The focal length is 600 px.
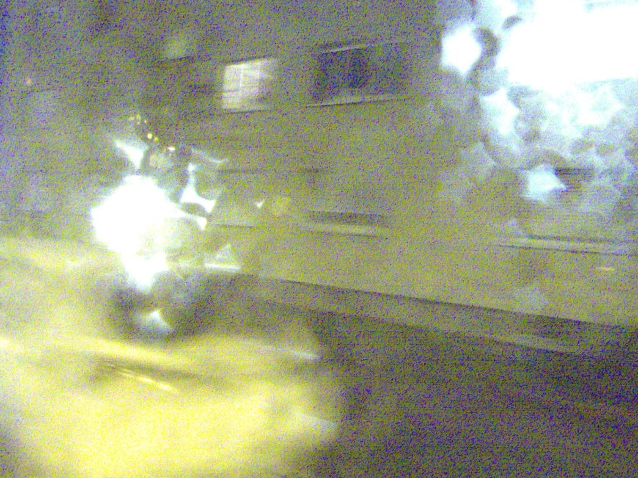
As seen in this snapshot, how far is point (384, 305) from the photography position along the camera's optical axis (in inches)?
491

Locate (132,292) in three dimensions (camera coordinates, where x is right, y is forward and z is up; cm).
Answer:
(-89, 296, -25)

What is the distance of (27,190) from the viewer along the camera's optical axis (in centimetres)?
1902

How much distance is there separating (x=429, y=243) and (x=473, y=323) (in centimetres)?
176

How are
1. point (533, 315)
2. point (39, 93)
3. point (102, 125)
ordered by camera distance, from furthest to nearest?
point (39, 93), point (102, 125), point (533, 315)

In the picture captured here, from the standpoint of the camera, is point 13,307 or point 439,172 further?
point 439,172

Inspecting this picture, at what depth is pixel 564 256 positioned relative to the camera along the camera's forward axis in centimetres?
1010

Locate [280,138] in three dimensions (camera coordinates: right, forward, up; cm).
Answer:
(-89, 1471, 229)

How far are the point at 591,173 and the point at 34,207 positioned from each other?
15961 millimetres

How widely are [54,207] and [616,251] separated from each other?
58.8ft

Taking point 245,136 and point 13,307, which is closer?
point 13,307

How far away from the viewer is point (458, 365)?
26.0 ft

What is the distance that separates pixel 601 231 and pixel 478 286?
2.37m

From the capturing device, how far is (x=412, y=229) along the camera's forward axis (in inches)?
477

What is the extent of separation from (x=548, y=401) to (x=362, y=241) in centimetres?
668

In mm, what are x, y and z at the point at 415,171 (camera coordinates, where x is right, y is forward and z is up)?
(1971, 12178, 1303)

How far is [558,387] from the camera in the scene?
7135 mm

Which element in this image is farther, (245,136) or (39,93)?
(39,93)

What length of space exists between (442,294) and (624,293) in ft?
10.9

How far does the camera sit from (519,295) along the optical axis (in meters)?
10.6

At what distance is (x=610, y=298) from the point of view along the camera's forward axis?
377 inches

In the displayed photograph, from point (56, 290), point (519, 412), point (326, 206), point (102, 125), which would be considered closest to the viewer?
point (56, 290)

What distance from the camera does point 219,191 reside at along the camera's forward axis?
53.2 feet
